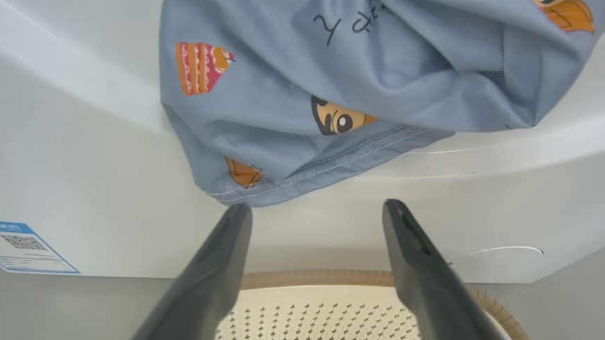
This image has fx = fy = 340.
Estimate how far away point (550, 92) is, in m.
0.13
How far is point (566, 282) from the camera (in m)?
0.43
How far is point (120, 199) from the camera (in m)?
0.21
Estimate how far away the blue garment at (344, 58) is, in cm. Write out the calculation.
Real size ~ 15.6 cm
Opposite edges: (160, 58), (587, 58)
Size in the image = 587 - 160 = 427 px
Distance from the camera = focal length * real size / size in the image = 340 * 15.6 / 427 = 12.4 cm
